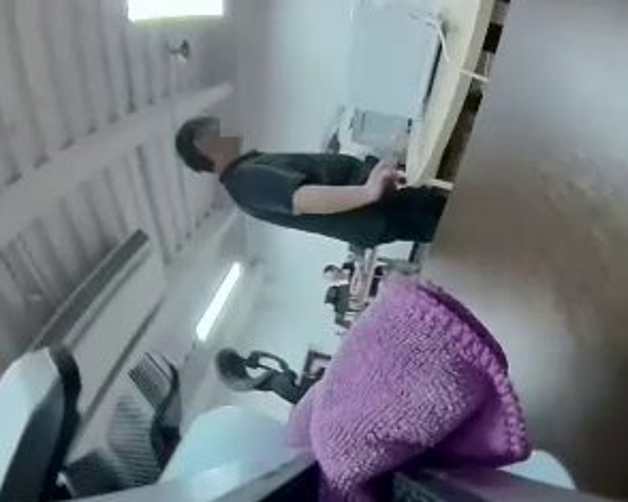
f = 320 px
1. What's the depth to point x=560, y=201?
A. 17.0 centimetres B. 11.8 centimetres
A. 17.0 centimetres
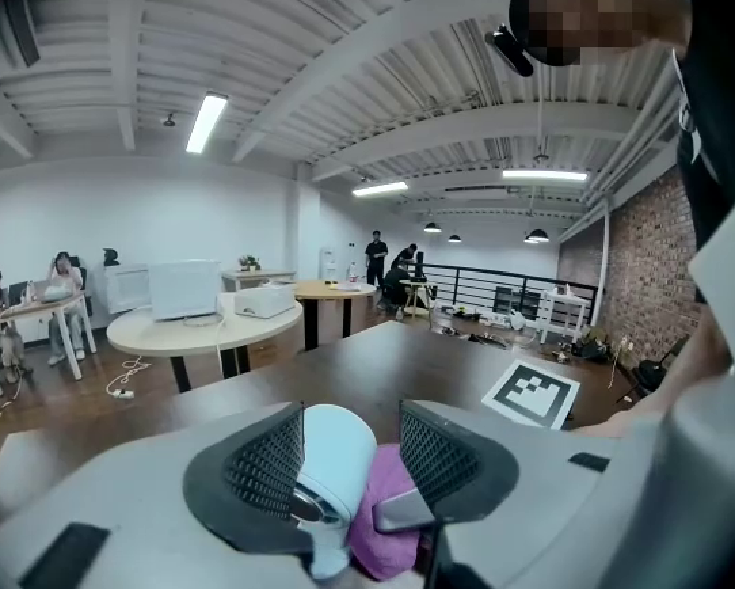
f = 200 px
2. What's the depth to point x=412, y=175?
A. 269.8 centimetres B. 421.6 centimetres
B. 421.6 centimetres
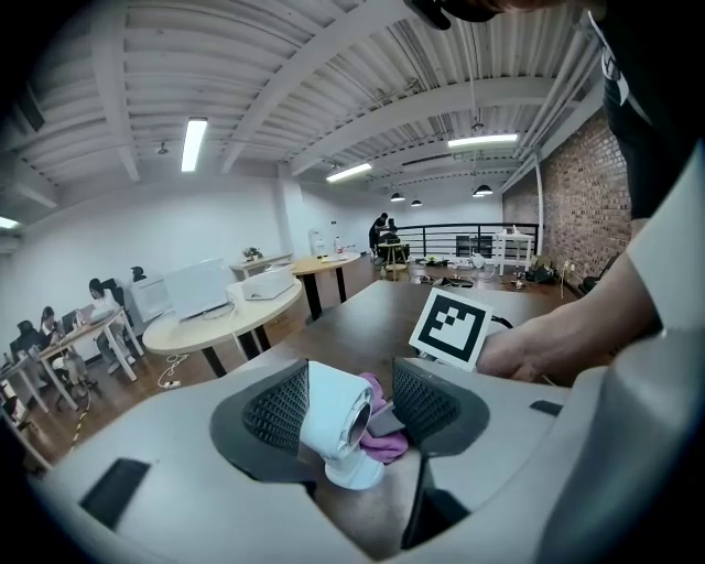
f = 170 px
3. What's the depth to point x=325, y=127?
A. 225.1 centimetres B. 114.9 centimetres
A. 225.1 centimetres
